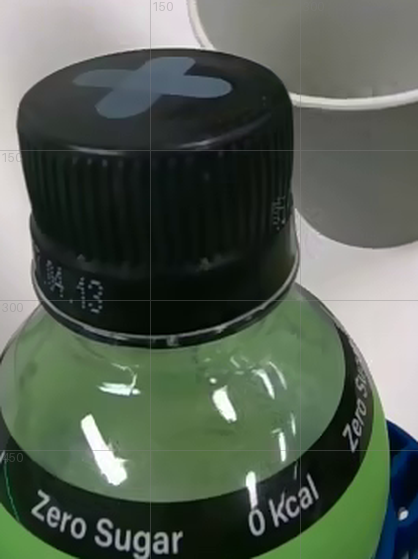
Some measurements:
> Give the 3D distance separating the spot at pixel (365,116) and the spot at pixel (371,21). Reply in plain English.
The spot at pixel (365,116) and the spot at pixel (371,21) sit about 22.6 centimetres from each other.
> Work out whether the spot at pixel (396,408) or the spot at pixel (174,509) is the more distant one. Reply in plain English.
Of the spot at pixel (396,408) and the spot at pixel (174,509), the one farther from the camera is the spot at pixel (396,408).
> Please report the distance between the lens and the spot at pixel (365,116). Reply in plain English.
In this image, the depth of the spot at pixel (365,116) is roughly 30.8 centimetres.
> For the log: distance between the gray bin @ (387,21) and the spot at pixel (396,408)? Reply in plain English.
Measured in 3D, the distance from the gray bin @ (387,21) to the spot at pixel (396,408) is 30.1 centimetres.
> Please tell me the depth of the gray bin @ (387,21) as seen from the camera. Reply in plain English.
The camera depth at the gray bin @ (387,21) is 48.5 centimetres.
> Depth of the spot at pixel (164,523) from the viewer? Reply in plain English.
The distance between the lens and the spot at pixel (164,523) is 9.5 centimetres.
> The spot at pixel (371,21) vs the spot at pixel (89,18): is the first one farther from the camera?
No
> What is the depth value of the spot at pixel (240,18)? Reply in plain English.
By my estimate, the spot at pixel (240,18) is 41.9 centimetres from the camera.
